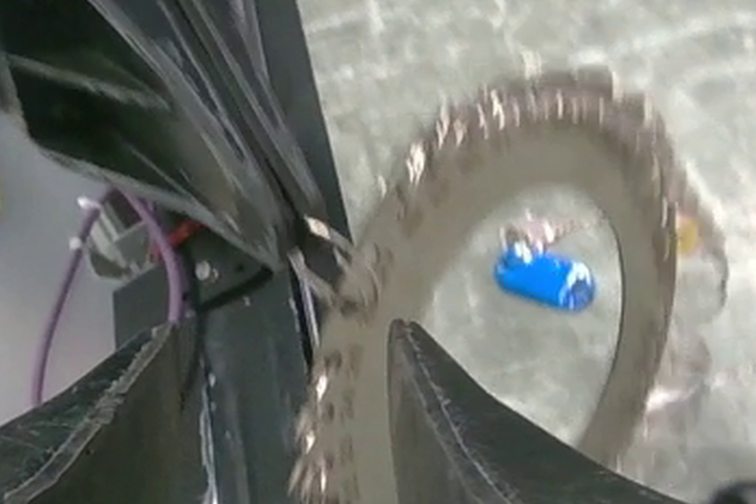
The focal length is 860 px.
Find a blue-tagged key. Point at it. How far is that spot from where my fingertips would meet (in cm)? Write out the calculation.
Where the fingertips would meet: pixel (281, 339), depth ≈ 14.9 cm
Blue-tagged key: pixel (559, 281), depth ≈ 38.3 cm
Ahead = object depth - fingertip depth = 38.3 - 14.9 = 23.4 cm
Right of the fingertips ≈ 11.6 cm
Down from the fingertips ≈ 0.3 cm
Distance = √(ahead² + right² + down²) = √(23.4² + 11.6² + 0.3²) = 26.1 cm
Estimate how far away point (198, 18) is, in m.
0.162
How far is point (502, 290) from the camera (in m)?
0.402
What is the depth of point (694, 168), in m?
0.379
